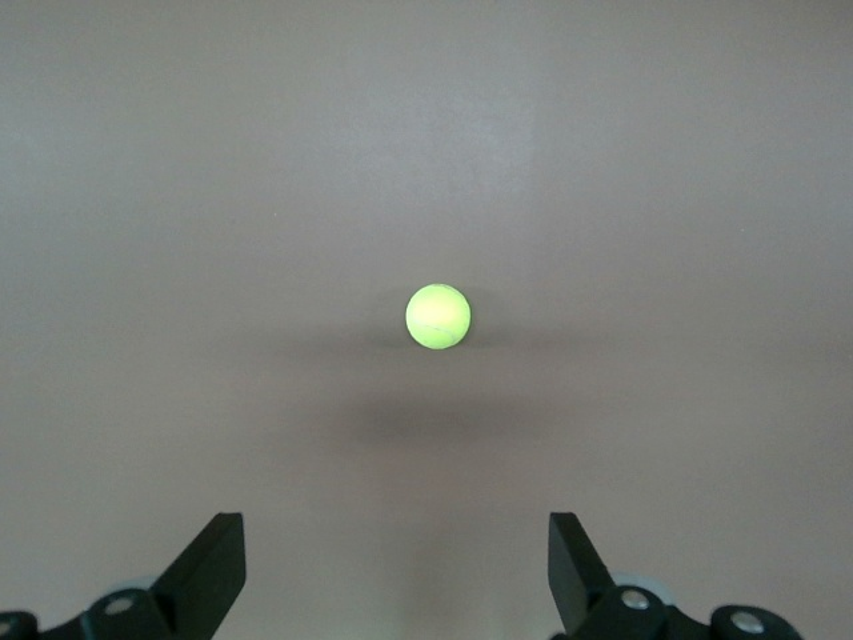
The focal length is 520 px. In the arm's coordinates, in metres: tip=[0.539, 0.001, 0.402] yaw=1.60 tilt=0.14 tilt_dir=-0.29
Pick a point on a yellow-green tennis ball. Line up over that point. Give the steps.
Yellow-green tennis ball: at (436, 312)
Spot straight below the gripper: (435, 309)
Error right in the picture ≈ 0.000 m
Error up in the picture ≈ -0.003 m
Picture right, in the arm's axes = (cos(yaw), sin(yaw)) = (cos(1.60), sin(1.60)) = (-0.029, 1.000)
Picture up, in the arm's axes = (-sin(yaw), cos(yaw)) = (-1.000, -0.029)
Move = error right * picture right + error up * picture up = 0.000 * (-0.029, 1.000) + (-0.003) * (-1.000, -0.029) = (0.003, 0.000) m
New position = tip + move = (0.539, 0.001) + (0.003, 0.000) = (0.542, 0.001) m
Distance to move = sqrt(0.003^2 + 0.000^2) = 0.003 m
Already lined up (within 0.02 m)? 0.003 < 0.02, so yes
